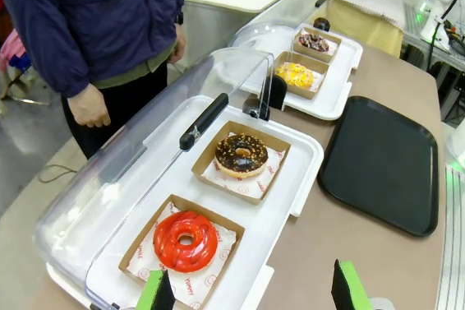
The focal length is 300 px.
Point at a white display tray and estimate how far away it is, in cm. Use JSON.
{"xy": [326, 106], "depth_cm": 65.3}
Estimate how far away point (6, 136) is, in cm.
167.0
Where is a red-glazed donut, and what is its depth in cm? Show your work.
Pixel: (184, 258)
Edge pixels: (154, 242), (217, 242)
Size in pixels = 217 - 154 = 63 px
Actual size ≈ 9.1 cm
Depth = focal length * actual size / size in pixels = 300 * 9.1 / 63 = 43.3 cm
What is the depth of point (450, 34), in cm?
140.1
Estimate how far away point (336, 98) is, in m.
0.678
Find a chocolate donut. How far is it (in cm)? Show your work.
Pixel: (241, 154)
Edge pixels: (216, 160), (266, 151)
Size in pixels = sqrt((266 - 216)^2 + (160 - 151)^2) = 51 px
Actual size ≈ 9.3 cm
Depth = focal length * actual size / size in pixels = 300 * 9.3 / 51 = 54.7 cm
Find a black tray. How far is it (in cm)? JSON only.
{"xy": [379, 169], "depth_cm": 56.6}
